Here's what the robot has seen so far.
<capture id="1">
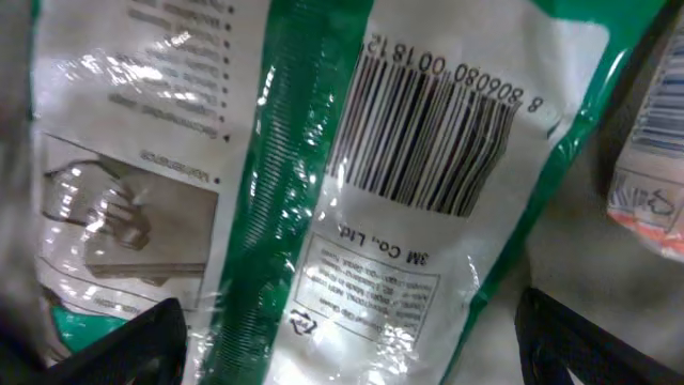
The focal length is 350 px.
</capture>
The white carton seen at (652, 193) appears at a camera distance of 6.9 cm.
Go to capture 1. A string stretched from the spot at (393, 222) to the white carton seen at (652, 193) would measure 5.3 cm.
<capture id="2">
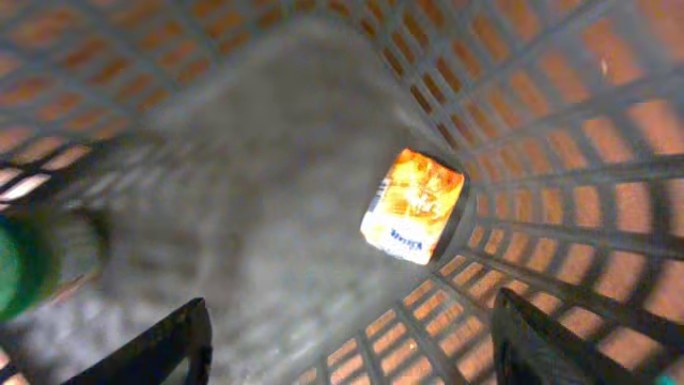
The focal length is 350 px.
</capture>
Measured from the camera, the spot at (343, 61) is 28.5 cm away.
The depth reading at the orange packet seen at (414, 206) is 26.0 cm.
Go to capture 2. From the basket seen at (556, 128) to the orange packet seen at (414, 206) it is 11.2 cm.
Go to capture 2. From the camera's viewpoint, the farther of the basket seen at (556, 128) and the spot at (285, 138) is the spot at (285, 138).
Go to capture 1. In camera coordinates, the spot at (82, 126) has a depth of 9.5 cm.
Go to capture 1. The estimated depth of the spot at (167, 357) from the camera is 8.6 cm.
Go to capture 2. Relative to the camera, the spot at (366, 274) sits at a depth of 28.1 cm.
